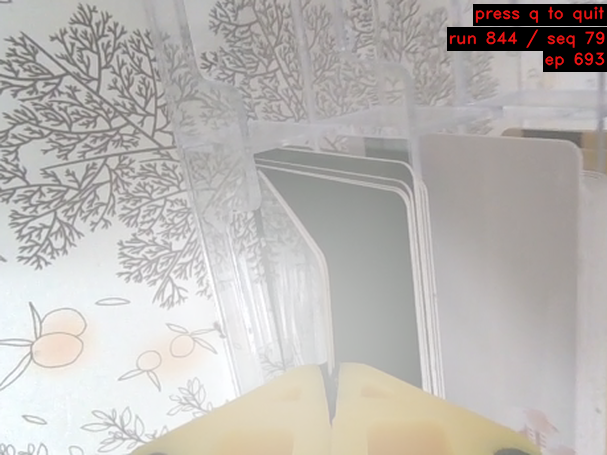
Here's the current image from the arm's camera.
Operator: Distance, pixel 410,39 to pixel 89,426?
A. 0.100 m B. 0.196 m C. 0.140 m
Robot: C
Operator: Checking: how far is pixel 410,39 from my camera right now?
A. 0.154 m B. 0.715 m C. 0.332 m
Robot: A
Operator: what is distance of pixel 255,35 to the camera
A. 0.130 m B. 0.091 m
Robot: A
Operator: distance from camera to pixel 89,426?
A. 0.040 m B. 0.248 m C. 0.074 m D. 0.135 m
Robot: D
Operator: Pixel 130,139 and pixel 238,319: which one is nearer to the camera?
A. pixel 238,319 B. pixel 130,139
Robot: B
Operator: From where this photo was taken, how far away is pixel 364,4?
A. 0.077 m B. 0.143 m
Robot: B
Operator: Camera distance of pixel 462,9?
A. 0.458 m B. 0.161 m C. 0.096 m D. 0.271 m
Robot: B
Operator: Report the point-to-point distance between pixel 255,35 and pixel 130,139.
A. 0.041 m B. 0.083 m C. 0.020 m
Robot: A
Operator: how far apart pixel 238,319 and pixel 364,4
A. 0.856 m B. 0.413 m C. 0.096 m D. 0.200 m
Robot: C
